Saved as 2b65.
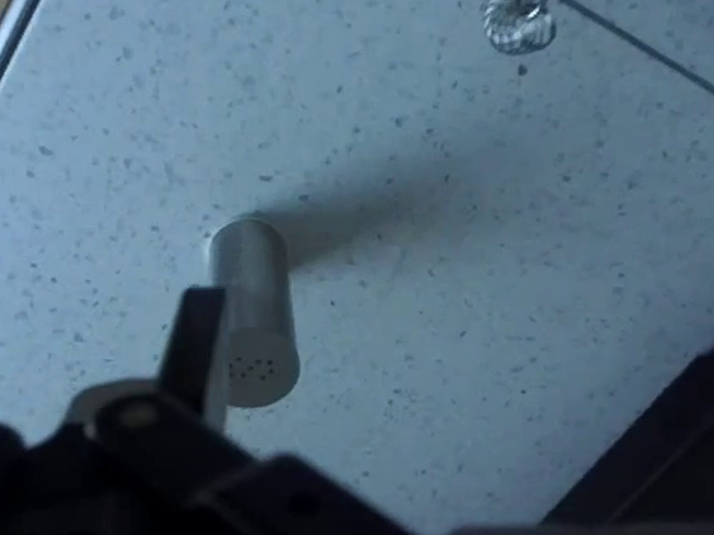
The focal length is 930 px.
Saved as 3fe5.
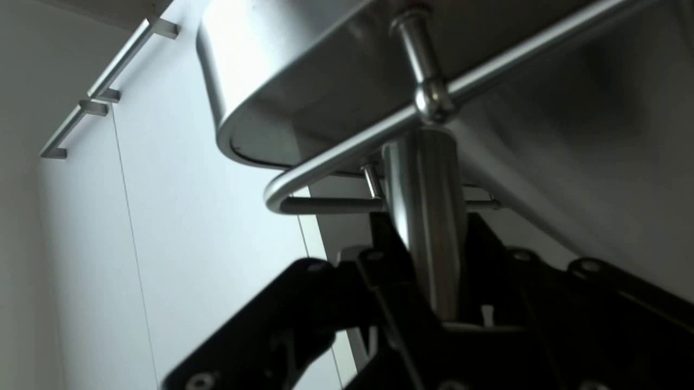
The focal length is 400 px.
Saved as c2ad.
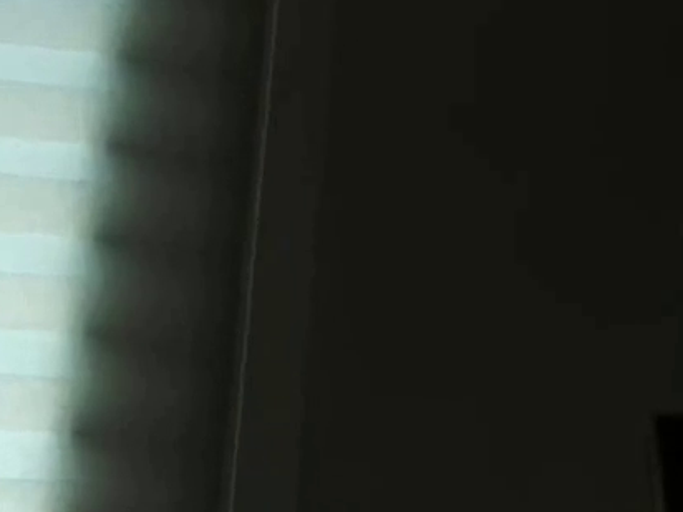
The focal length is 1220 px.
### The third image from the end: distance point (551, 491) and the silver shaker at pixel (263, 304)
0.212 m

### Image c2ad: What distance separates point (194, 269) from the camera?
0.725 m

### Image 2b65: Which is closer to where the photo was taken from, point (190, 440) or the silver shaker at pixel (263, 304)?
Point (190, 440)

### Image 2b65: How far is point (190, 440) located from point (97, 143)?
0.260 m

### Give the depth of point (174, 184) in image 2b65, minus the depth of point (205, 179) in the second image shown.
-0.086 m

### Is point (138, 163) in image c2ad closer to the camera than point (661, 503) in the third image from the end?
No

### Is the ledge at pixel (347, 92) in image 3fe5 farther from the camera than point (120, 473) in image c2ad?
No

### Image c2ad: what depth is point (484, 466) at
0.649 m

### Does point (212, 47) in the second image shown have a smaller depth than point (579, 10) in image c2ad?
Yes

